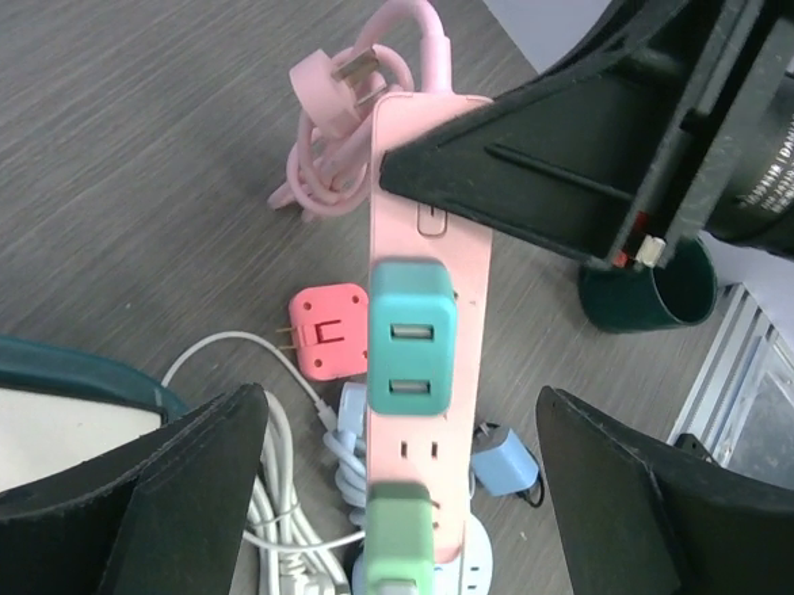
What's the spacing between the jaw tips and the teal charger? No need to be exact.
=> approx. 29 millimeters
